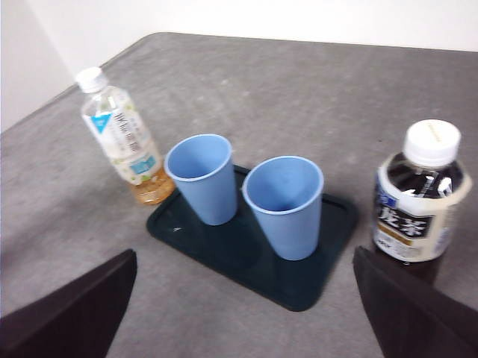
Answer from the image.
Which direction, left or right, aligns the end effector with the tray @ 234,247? Left
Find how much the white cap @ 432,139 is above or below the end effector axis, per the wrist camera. Up: 1.7cm
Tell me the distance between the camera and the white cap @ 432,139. Roughly 21.5cm
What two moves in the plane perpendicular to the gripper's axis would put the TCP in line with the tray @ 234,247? Left: 1.3cm and down: 16.6cm
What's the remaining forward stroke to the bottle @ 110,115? Roughly 30.0cm
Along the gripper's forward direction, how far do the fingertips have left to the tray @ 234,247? Roughly 26.2cm
